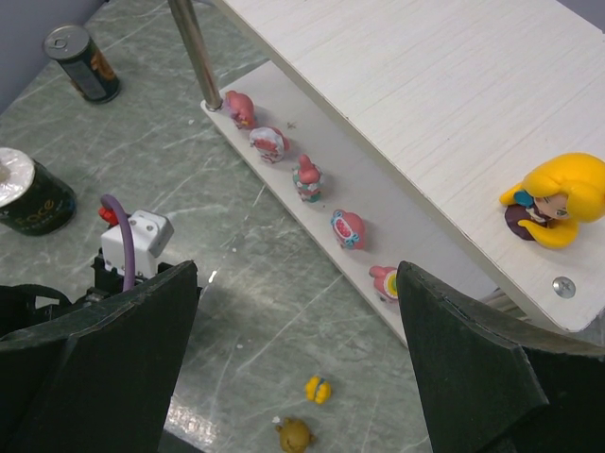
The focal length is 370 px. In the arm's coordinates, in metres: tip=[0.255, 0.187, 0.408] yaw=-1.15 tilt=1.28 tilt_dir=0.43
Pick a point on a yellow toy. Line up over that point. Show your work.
Yellow toy: at (560, 195)
Going straight down, the gripper lands at: (313, 350)
Error right in the image: about 0.119 m
Error up in the image: about 0.036 m
Image right, in the arm's axes = (cos(yaw), sin(yaw)) = (cos(-1.15), sin(-1.15)) = (0.408, -0.913)
Image up, in the arm's axes = (-sin(yaw), cos(yaw)) = (0.913, 0.408)
Move = error right * image right + error up * image up = 0.119 * (0.408, -0.913) + 0.036 * (0.913, 0.408) = (0.081, -0.094) m
Goal = tip + move = (0.255, 0.187) + (0.081, -0.094) = (0.336, 0.093) m
Distance to move = sqrt(0.081^2 + (-0.094)^2) = 0.124 m
Already lined up (within 0.02 m)? 0.124 >= 0.02, so no
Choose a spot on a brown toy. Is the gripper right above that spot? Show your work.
Brown toy: at (295, 433)
Going straight down, the gripper lands at: (313, 350)
Error right in the image: about -0.020 m
Error up in the image: about -0.099 m
Image right, in the arm's axes = (cos(yaw), sin(yaw)) = (cos(-1.15), sin(-1.15)) = (0.408, -0.913)
Image up, in the arm's axes = (-sin(yaw), cos(yaw)) = (0.913, 0.408)
Move = error right * image right + error up * image up = -0.020 * (0.408, -0.913) + (-0.099) * (0.913, 0.408) = (-0.099, -0.022) m
Goal = tip + move = (0.255, 0.187) + (-0.099, -0.022) = (0.156, 0.165) m
Distance to move = sqrt((-0.099)^2 + (-0.022)^2) = 0.101 m
Lined up (within 0.02 m)? 0.101 >= 0.02, so no
